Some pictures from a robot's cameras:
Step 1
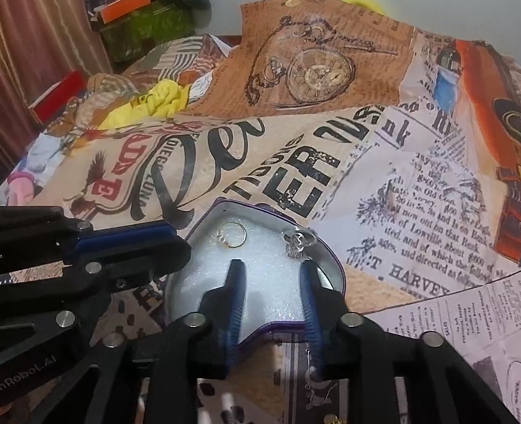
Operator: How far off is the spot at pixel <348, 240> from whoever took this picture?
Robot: 189 mm
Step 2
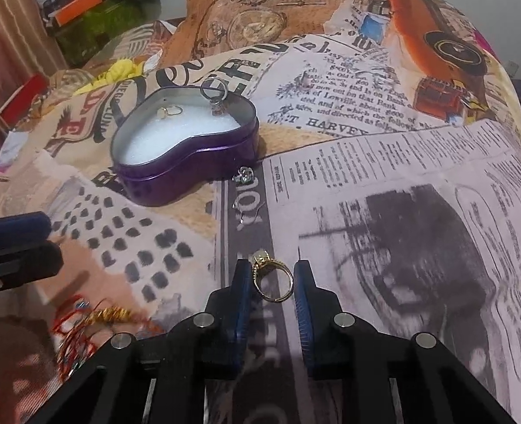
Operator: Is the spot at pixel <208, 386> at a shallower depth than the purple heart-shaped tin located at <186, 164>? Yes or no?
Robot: Yes
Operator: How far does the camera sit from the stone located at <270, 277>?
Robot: 130 mm
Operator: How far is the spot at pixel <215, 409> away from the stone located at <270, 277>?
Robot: 69 mm
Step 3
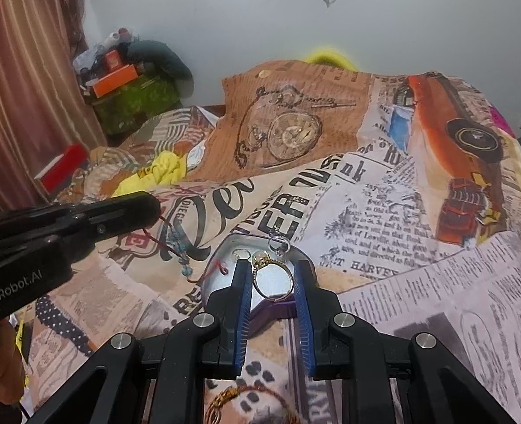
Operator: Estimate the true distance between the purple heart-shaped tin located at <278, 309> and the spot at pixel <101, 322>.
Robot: 196 mm
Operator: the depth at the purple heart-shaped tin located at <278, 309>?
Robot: 217 mm
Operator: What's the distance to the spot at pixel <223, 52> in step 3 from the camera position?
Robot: 1407 mm
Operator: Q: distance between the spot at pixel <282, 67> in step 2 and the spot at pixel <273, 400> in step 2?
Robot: 274 mm
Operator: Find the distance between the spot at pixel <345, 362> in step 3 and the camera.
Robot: 67 mm
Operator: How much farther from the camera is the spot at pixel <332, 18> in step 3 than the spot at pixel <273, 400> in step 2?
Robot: 977 mm
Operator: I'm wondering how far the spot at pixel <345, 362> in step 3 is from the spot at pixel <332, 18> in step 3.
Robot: 1456 mm
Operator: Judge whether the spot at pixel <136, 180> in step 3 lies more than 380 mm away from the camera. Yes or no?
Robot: Yes
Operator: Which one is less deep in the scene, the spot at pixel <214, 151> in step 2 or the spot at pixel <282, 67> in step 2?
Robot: The spot at pixel <214, 151> in step 2
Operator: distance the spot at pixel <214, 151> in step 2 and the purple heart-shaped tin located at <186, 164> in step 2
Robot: 19 mm
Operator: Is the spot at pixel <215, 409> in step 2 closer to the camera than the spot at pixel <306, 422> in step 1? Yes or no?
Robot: Yes
